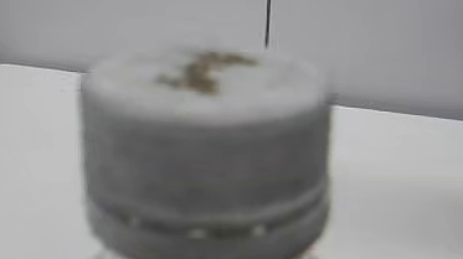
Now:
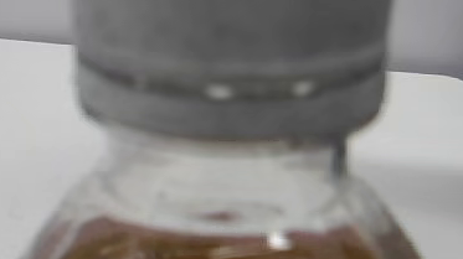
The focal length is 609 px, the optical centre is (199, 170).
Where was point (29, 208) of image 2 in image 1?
[58, 231]
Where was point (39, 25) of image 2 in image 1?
[76, 53]
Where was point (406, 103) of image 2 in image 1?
[429, 147]
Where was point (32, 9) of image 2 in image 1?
[71, 37]
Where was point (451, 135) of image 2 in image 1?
out of view
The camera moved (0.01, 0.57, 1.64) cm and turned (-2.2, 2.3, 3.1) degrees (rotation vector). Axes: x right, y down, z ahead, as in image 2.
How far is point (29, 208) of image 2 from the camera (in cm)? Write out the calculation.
In image 1: (58, 231)
Lens distortion: small
Without the rotation = (58, 231) rotated by (2.2, -2.3, -3.1) degrees = (35, 216)
Parallax in y = 216 - 208 = 8 px, too small to triangulate
Depth by eye ≈ 37.9 cm
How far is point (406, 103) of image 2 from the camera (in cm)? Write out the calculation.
In image 1: (429, 147)
Lens distortion: small
Without the rotation = (429, 147) rotated by (2.2, -2.3, -3.1) degrees = (400, 112)
Parallax in y = 112 - 103 = 9 px, too small to triangulate
Depth by eye ≈ 52.2 cm
